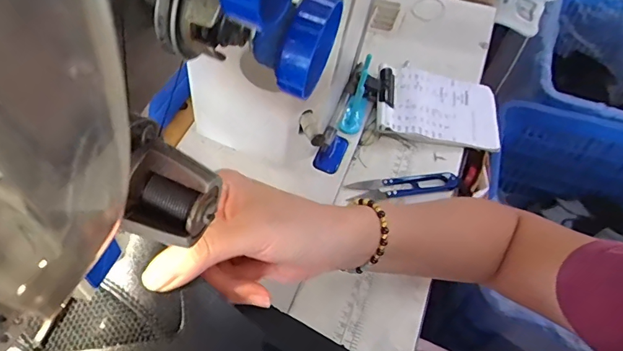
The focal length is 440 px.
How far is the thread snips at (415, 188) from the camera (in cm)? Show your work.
Opposite edges: (348, 189), (458, 176)
Physical size across the line of sight: about 12.0 cm
Apparent size = sqrt((458 - 348)^2 + (189 - 176)^2) = 111 px
Distance = focal length * physical size / apparent size = 440 * 12.0 / 111 = 47.6 cm
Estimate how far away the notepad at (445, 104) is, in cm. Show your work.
Opposite edges: (377, 104), (499, 133)
Physical size across the line of sight: about 15.3 cm
Apparent size = sqrt((499 - 377)^2 + (133 - 104)^2) = 125 px
Distance = focal length * physical size / apparent size = 440 * 15.3 / 125 = 53.9 cm
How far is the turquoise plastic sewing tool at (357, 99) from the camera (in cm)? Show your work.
Opposite edges: (372, 55), (341, 131)
Physical size across the line of sight: about 9.4 cm
Apparent size = sqrt((372 - 341)^2 + (131 - 55)^2) = 82 px
Distance = focal length * physical size / apparent size = 440 * 9.4 / 82 = 50.4 cm
